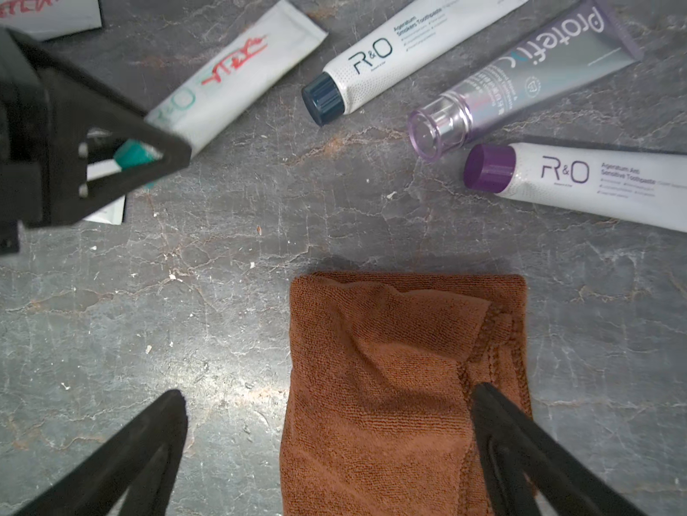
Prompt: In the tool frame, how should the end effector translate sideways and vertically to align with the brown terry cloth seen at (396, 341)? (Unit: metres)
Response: right 0.040m / down 0.031m

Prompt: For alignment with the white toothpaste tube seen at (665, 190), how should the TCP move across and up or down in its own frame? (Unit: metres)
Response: right 0.211m / up 0.040m

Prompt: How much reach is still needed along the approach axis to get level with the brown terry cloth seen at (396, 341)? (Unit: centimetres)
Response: 6.8cm

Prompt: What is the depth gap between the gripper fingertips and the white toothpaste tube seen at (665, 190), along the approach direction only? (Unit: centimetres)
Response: 11.6cm

